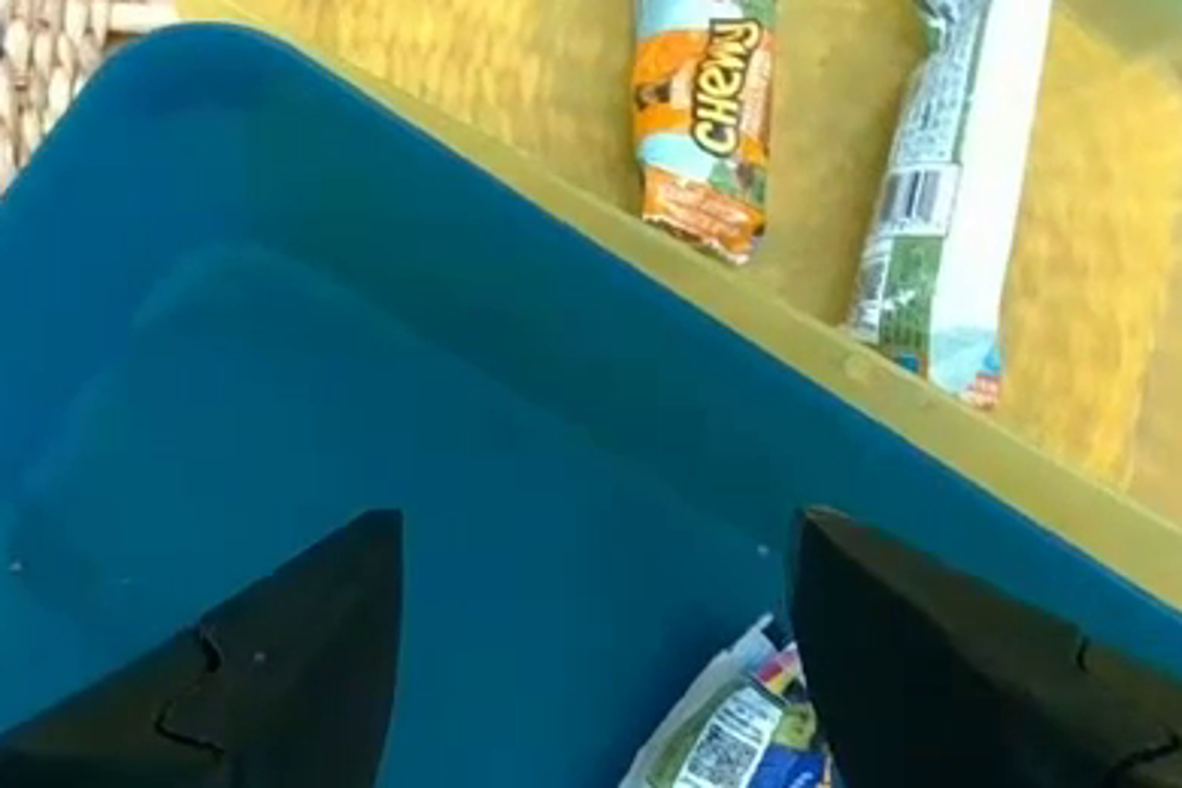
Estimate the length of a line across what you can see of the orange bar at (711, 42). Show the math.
True size ≈ 2.9 cm
Edge pixels: (635, 40), (765, 44)
Apparent size = sqrt((765 - 635)^2 + (44 - 40)^2) = 130 px
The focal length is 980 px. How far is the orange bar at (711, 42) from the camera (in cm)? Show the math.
Distance from the camera = focal length * true size / apparent size = 980 * 2.9 / 130 = 21.9 cm
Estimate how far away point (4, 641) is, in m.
0.18
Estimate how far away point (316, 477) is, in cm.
19.9
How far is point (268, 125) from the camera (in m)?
0.16
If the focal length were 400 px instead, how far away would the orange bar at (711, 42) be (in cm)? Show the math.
Distance from the camera = focal length * true size / apparent size = 400 * 2.9 / 130 = 8.9 cm
